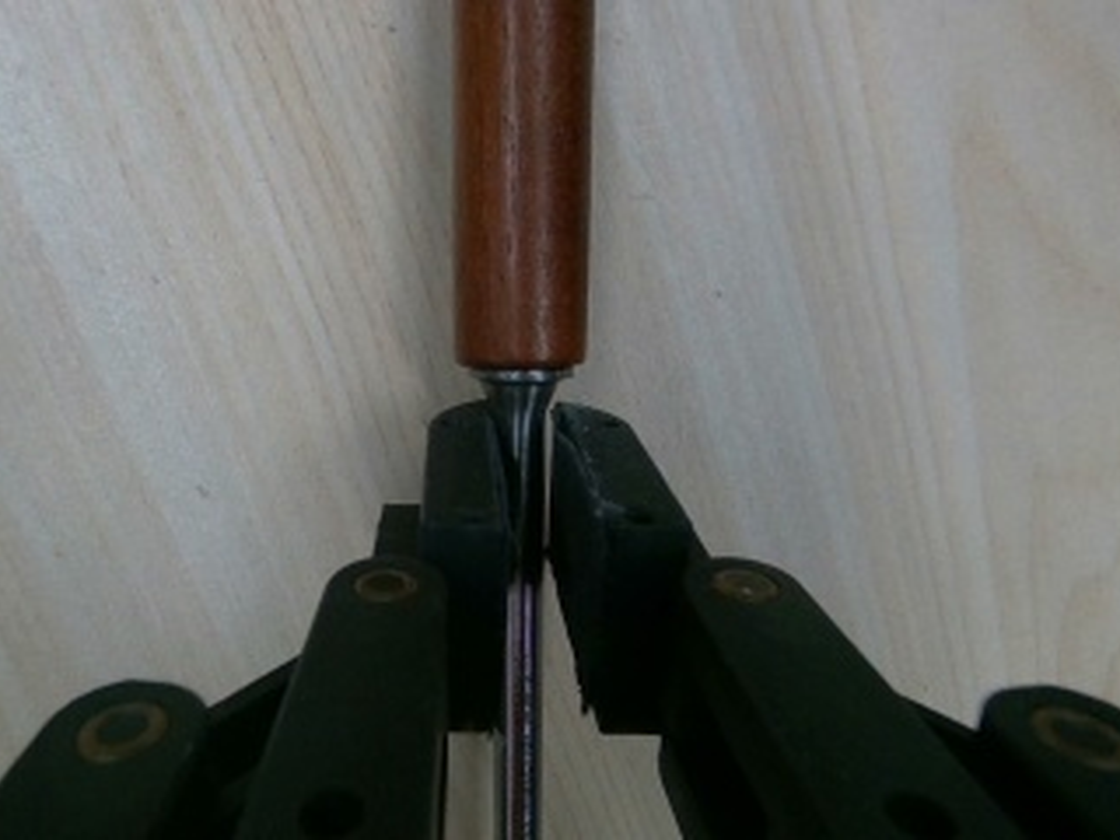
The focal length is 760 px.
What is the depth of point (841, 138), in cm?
11.4
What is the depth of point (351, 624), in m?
0.065
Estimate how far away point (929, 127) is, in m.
0.115
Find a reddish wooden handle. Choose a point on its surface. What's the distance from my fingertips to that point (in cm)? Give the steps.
Where the fingertips would meet: pixel (517, 464), depth: about 11.2 cm
Reddish wooden handle: pixel (523, 113), depth: about 7.9 cm
Forward = object depth - fingertip depth = 7.9 - 11.2 = -3.3 cm
Right of the fingertips: about -0.2 cm
Down from the fingertips: about -3.8 cm
Straight-line distance = sqrt(forward^2 + right^2 + down^2) = sqrt((-3.3)^2 + (-0.2)^2 + (-3.8)^2) = 5.0 cm
